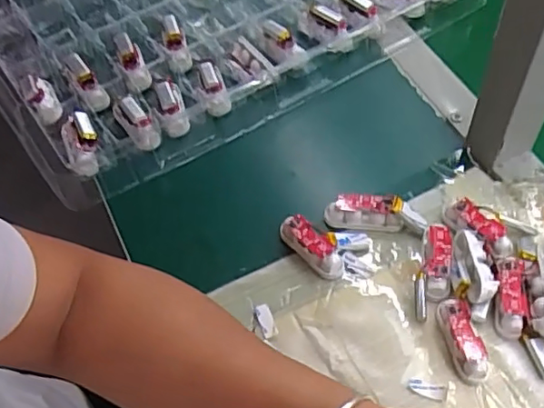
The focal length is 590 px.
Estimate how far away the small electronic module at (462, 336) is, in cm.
40.9
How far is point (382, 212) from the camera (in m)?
0.452
